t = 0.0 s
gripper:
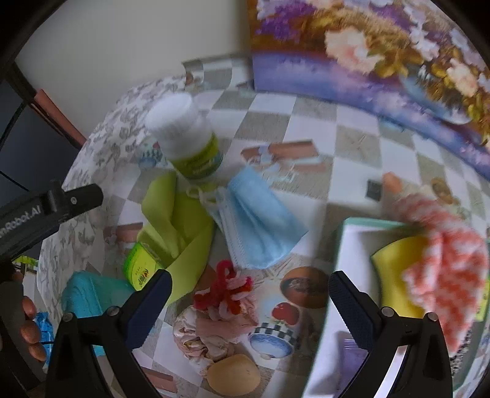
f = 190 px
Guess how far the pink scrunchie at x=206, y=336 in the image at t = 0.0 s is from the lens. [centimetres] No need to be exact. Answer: 14cm
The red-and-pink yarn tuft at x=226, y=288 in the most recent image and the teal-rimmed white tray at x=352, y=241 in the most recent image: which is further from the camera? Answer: the teal-rimmed white tray
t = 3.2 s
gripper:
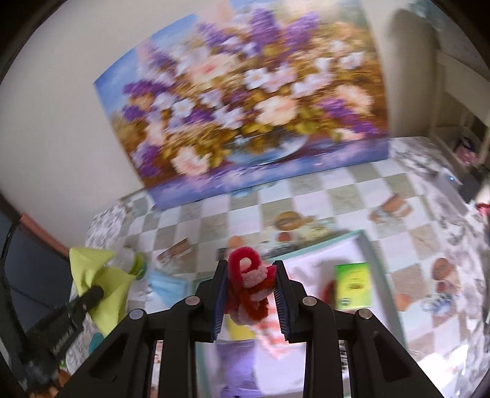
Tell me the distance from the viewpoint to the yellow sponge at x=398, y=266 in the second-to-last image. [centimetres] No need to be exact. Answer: 12cm
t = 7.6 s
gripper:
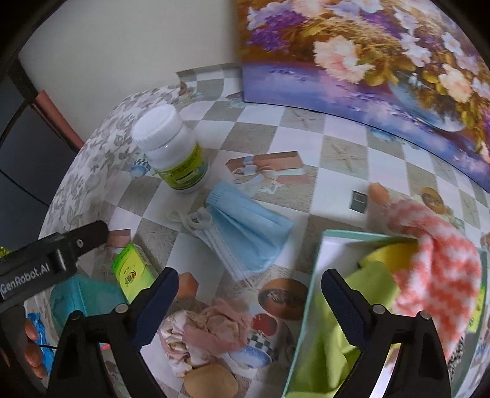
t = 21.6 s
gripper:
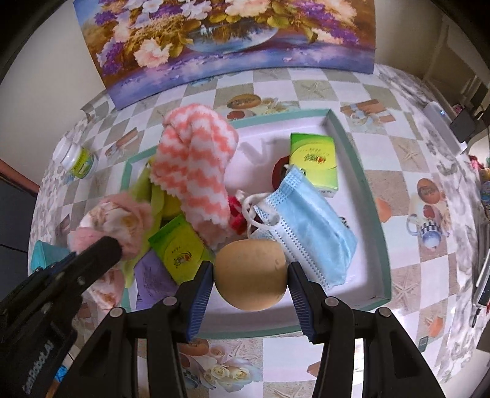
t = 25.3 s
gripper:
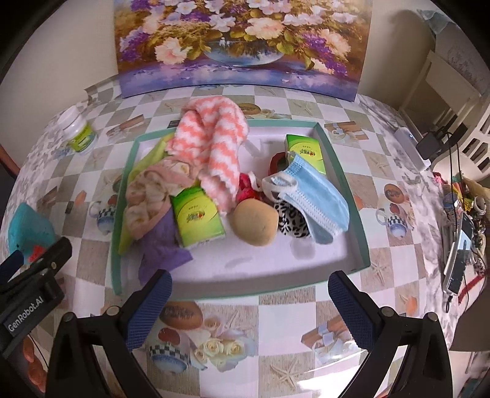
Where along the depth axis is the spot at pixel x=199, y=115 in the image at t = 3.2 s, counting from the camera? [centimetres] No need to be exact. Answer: 31cm
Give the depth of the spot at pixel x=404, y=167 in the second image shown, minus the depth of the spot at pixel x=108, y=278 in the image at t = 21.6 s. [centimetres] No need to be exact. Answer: 21cm
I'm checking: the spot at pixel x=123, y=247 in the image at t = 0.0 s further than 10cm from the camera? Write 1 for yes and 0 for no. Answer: 1
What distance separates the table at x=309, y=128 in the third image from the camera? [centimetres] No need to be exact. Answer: 24cm
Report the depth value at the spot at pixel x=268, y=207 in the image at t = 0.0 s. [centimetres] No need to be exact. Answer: 17cm
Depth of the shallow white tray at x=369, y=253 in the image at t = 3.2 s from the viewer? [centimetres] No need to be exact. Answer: 24cm
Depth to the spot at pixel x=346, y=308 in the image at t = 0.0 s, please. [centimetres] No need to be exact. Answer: 8cm
